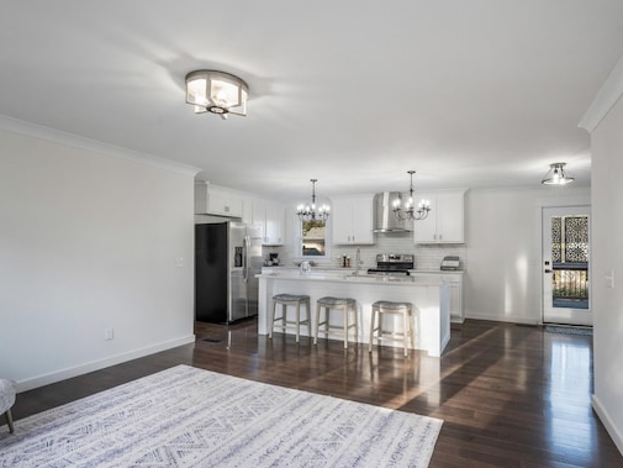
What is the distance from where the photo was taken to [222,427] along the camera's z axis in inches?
104

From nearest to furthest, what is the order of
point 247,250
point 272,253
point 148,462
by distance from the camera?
1. point 148,462
2. point 247,250
3. point 272,253

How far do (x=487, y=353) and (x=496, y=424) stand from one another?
6.39 ft

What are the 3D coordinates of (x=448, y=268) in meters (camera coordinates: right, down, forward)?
(2.62, 0.66, 6.49)

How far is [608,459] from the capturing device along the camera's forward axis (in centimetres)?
204

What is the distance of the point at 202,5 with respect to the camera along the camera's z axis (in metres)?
1.76

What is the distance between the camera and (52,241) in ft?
12.1

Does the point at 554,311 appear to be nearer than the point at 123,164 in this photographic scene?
No

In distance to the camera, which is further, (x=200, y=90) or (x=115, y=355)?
(x=115, y=355)

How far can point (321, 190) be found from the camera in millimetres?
6954

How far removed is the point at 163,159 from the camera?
15.3 feet

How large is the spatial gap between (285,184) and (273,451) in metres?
4.60

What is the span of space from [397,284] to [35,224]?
396 cm

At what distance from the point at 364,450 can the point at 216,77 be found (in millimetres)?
2625

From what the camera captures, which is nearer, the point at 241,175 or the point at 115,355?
the point at 115,355

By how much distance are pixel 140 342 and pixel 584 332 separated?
6.48 meters

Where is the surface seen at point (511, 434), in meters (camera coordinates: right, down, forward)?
(1.44, 1.44, 2.38)

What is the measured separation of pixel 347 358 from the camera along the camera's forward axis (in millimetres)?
4214

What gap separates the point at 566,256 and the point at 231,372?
579cm

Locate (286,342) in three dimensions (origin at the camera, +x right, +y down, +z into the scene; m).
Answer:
(-0.33, 1.54, 5.00)

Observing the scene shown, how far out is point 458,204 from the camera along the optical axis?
21.1ft

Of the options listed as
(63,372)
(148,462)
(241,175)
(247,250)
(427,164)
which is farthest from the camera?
(247,250)

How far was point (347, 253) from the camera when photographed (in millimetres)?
7897
